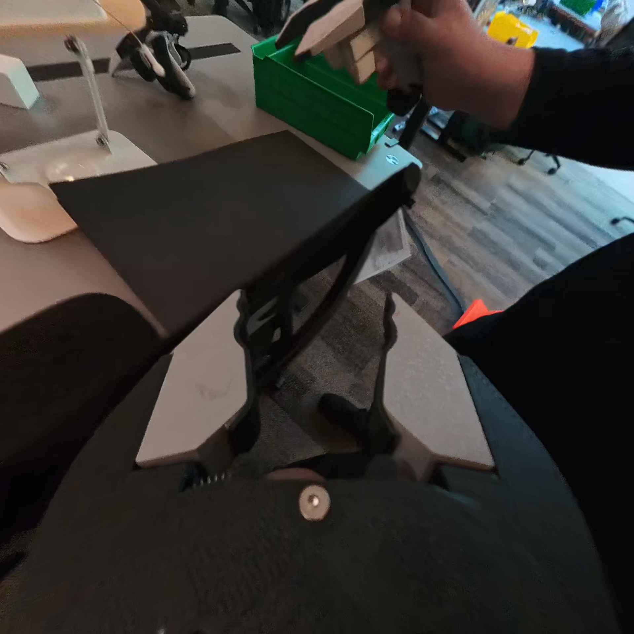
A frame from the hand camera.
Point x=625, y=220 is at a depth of 2551 millimetres.
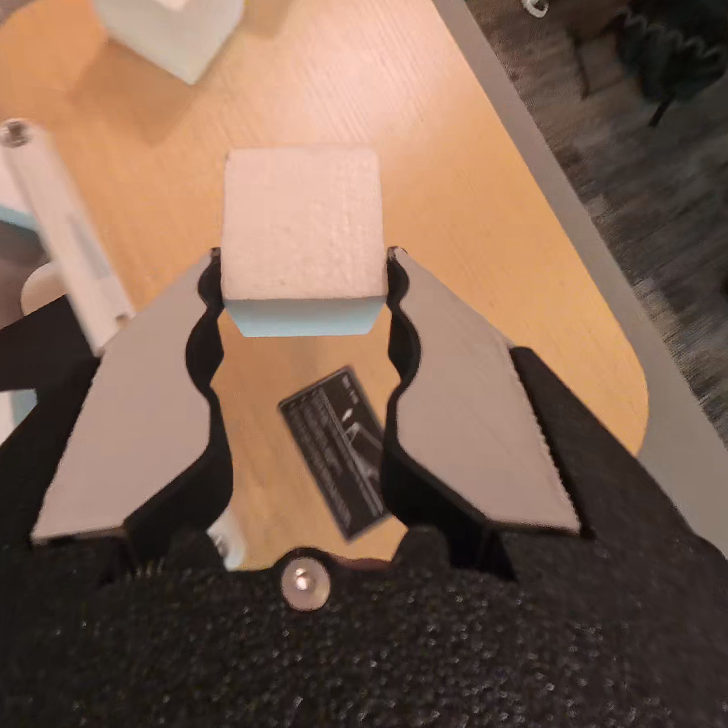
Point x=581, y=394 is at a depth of 246 millimetres.
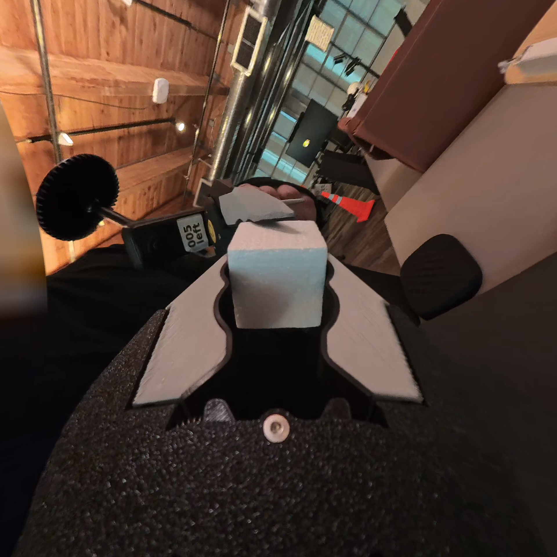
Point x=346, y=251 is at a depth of 3334 millimetres.
